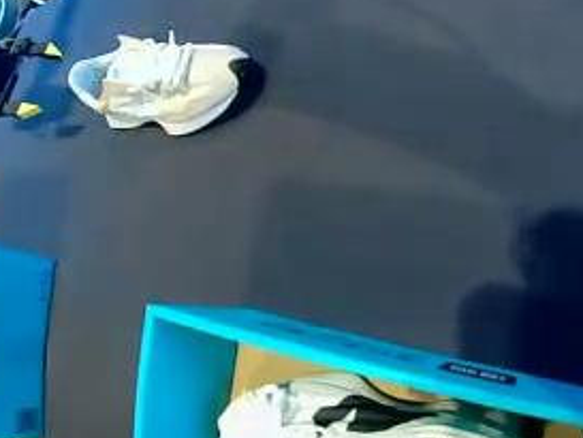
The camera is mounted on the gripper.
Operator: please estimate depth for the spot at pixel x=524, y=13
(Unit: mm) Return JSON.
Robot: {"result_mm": 407}
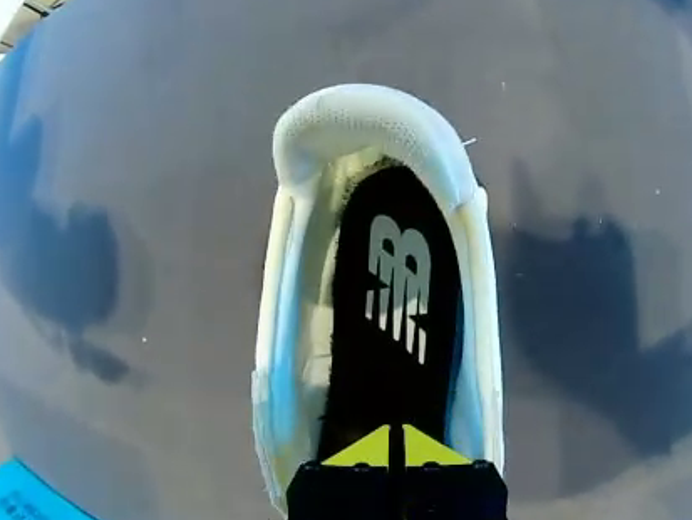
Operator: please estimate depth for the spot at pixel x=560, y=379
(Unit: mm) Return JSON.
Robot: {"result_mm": 168}
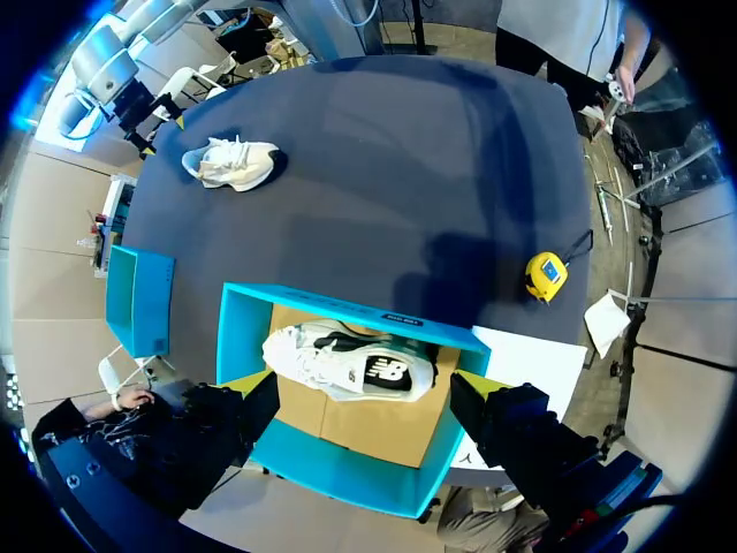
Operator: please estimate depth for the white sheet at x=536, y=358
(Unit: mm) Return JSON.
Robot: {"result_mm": 336}
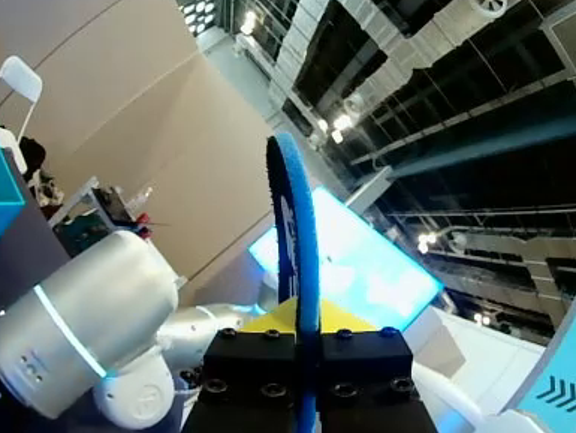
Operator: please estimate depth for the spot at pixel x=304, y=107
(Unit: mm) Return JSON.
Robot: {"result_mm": 8459}
